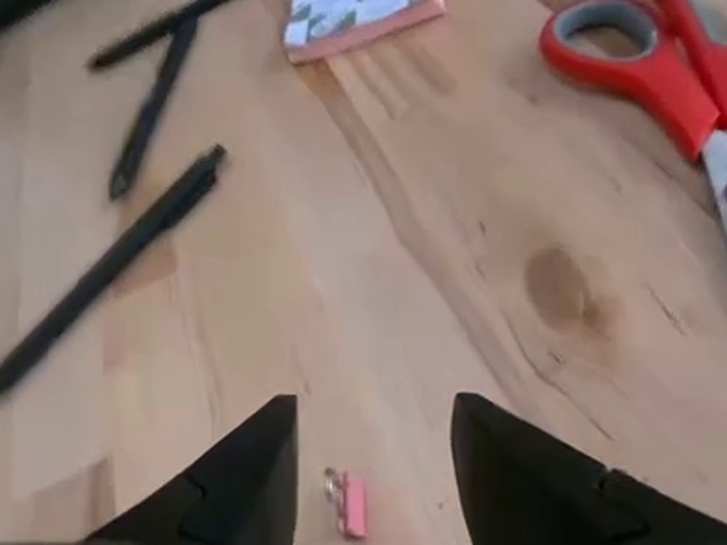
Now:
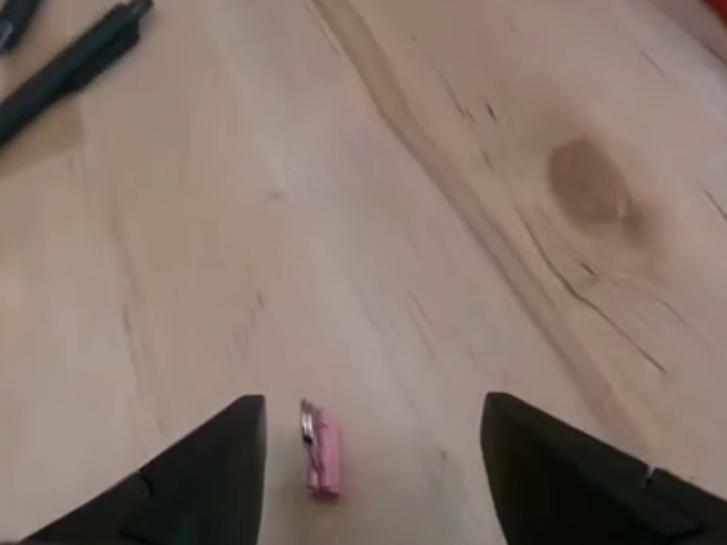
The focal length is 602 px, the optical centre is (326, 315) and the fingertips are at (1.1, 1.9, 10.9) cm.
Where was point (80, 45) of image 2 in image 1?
[172, 193]
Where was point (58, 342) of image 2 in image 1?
[163, 424]
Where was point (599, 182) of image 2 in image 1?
[566, 284]
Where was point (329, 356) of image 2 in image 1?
[353, 431]
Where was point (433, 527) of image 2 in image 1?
out of view
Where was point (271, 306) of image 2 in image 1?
[315, 394]
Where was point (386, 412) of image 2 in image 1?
[397, 473]
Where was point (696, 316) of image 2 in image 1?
[637, 393]
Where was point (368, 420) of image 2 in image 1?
[382, 479]
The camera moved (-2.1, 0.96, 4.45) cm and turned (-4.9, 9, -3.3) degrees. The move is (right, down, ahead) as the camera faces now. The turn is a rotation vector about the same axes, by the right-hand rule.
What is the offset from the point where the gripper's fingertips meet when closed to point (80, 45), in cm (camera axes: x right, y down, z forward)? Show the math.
In image 1: (172, 193)
Lens distortion: small
Without the rotation = (172, 193) rotated by (4.9, -9, 3.3) degrees = (71, 118)
Parallax in y = 118 - 45 = 73 px
Pixels from centre = 118 - 315 = -197 px
Depth = (focal length × move down - pixels from centre × move ahead) / parallax = (602 × 0.96 - (-197) × 4.45) / 73 = (577.92 - (-876.65)) / 73 = 1454.57 / 73 = 19.9 cm
Right of the camera ≈ -8.3 cm
Down from the camera ≈ -9.1 cm
Offset = (right, down, depth) - fingertips = (-8.3, -9.1, 19.9) - (1.1, 1.9, 10.9) = (-9.4, -11.0, 9.0) cm
Between the fingers? no
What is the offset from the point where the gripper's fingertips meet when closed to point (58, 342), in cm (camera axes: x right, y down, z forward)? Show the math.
In image 1: (163, 424)
Lens distortion: small, but the parallax is too slight for a reliable depth
Depth by eye ≈ 15.0 cm
Right of the camera = (x - centre x) × depth / focal length = (58 - 326) × 15.0 / 602 = -6.7 cm
Down from the camera = (y - centre y) × depth / focal length = (342 - 315) × 15.0 / 602 = 0.7 cm
Offset = (right, down, depth) - fingertips = (-6.7, 0.7, 15.0) - (1.1, 1.9, 10.9) = (-7.8, -1.2, 4.1) cm
Between the fingers? no
